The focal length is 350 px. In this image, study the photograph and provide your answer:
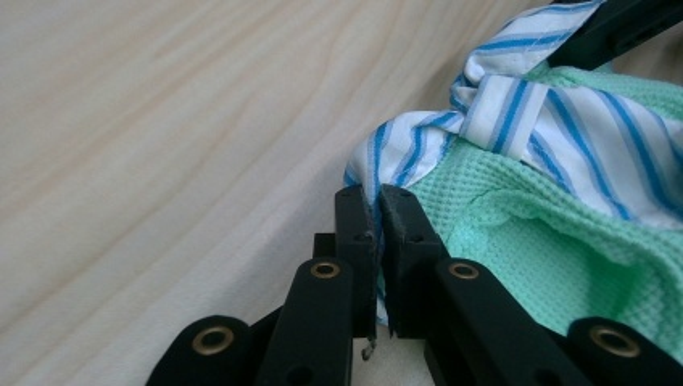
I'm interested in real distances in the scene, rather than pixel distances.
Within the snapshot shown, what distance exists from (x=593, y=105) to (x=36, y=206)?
0.609 feet

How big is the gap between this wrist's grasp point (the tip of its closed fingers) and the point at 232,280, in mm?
51

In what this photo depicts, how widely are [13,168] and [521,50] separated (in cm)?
18.4

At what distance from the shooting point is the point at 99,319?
4.30 inches

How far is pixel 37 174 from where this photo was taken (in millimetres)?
128

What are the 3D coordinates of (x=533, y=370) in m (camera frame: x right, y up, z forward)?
(0.026, -0.024, 0.047)

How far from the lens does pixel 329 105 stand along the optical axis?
15.3 centimetres

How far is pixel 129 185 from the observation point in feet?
0.424

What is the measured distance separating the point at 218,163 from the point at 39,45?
0.339 ft

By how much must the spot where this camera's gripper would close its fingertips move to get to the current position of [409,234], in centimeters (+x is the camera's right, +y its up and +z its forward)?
(0.5, -0.1, -3.7)

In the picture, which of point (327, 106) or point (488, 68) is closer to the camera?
point (488, 68)

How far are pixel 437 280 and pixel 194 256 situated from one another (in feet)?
0.285

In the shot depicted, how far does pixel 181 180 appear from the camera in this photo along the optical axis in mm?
132

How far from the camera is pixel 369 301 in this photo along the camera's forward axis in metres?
0.077

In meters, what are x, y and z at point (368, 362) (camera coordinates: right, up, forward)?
(0.008, -0.053, 0.108)

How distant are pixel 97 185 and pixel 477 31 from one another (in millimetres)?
189

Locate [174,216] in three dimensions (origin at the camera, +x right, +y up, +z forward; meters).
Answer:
(-0.060, -0.008, 0.126)

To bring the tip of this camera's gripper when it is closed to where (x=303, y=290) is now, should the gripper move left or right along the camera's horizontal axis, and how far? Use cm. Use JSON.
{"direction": "left", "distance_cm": 1.7}

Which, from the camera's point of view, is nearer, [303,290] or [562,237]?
[303,290]

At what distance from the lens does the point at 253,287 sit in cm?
11.7

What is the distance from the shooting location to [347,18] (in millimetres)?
177

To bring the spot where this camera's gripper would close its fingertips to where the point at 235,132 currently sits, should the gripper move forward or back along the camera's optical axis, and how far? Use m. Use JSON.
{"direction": "forward", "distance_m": 0.029}

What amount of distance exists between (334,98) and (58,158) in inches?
4.35

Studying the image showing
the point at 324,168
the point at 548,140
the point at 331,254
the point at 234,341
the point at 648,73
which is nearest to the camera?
the point at 234,341

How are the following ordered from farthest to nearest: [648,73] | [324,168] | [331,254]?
[648,73], [324,168], [331,254]

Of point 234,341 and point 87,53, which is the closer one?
point 234,341

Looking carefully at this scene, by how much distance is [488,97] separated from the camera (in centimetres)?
10.2
